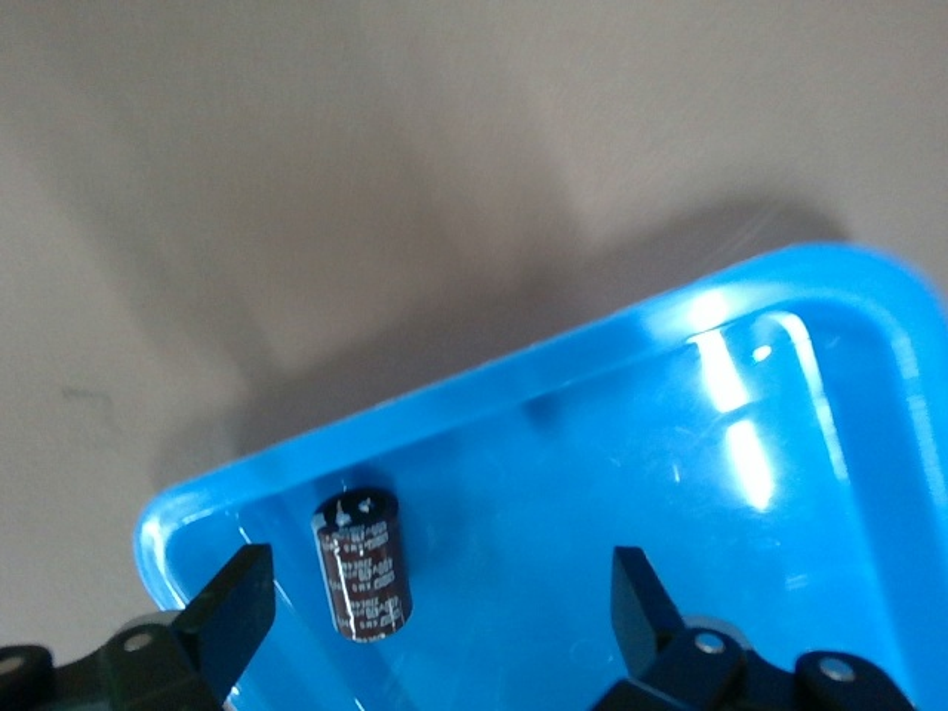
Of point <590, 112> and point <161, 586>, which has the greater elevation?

Point <161, 586>.

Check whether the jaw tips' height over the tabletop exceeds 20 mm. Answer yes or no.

Yes.

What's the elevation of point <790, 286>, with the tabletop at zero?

Around 36 mm.

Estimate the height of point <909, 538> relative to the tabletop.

Around 20 mm.

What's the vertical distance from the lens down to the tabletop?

Around 179 mm.

